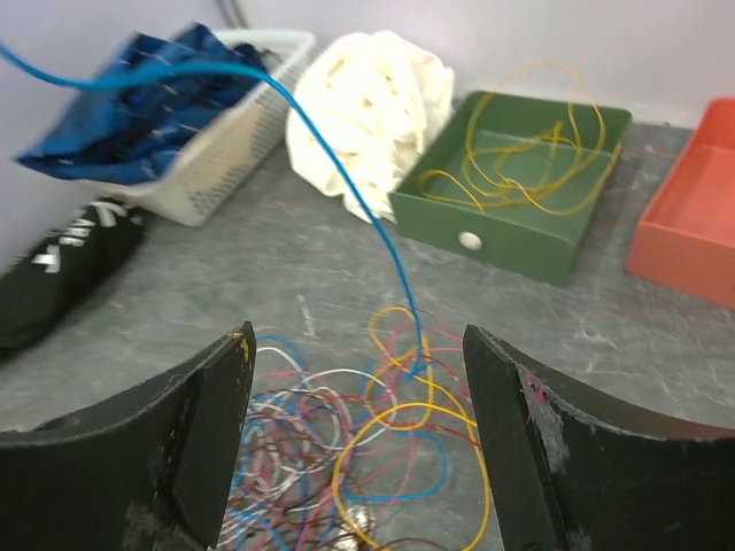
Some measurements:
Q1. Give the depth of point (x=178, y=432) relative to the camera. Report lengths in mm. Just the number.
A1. 89

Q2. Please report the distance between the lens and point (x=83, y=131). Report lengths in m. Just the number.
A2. 0.470

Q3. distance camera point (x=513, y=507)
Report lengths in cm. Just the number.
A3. 10.4

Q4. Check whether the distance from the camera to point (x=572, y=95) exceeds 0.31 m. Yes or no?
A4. yes

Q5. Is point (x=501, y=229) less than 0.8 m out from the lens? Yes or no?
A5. yes

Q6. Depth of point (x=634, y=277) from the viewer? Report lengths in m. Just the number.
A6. 0.410

